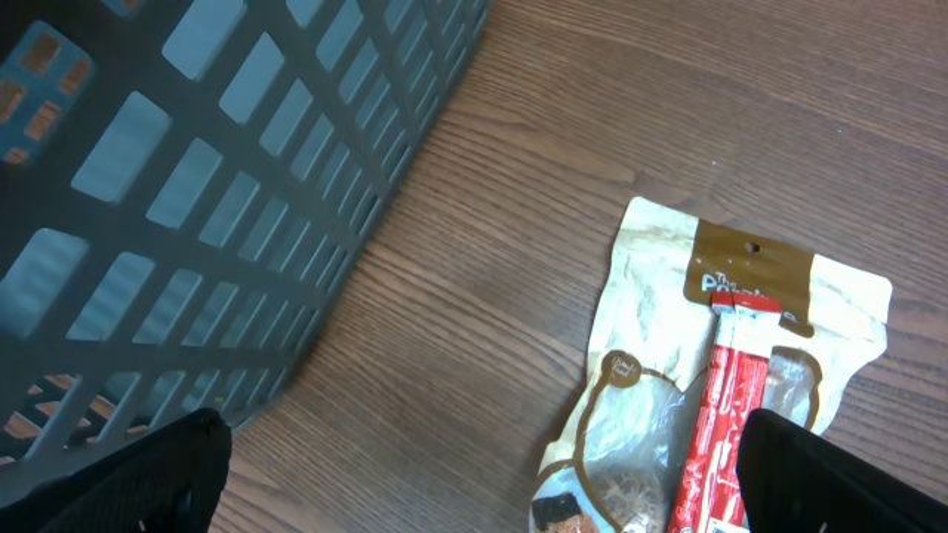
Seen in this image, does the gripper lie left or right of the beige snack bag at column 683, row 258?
left
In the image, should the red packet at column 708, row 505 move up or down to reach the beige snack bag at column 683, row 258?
up
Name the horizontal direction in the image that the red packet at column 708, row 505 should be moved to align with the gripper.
left
